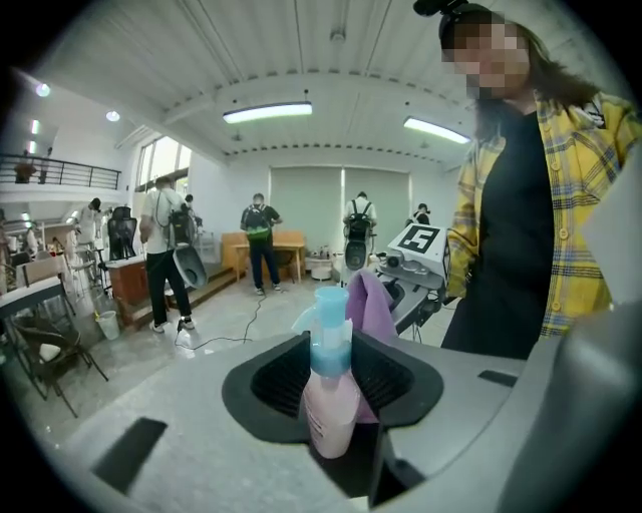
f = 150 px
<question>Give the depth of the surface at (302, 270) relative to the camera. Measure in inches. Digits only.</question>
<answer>130.3</answer>
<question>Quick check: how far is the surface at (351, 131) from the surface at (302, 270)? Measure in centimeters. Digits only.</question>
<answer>298.2</answer>
